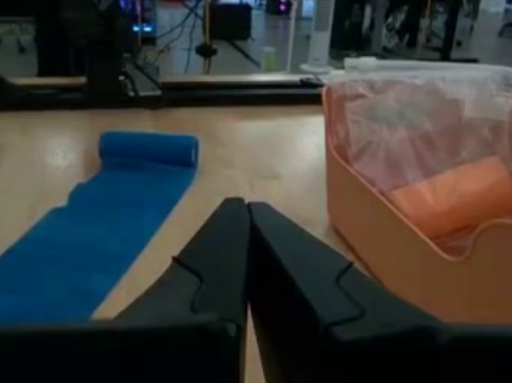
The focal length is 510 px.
Q1. If this photo were mirrored left to right, would the part of the orange bin at x=476, y=238 end up on the left half?
A1. yes

Q2. Nudging the bandage at x=54, y=232 sideways with fingers on its right side in the camera's view: away from the gripper or toward the gripper?
A2. away from the gripper

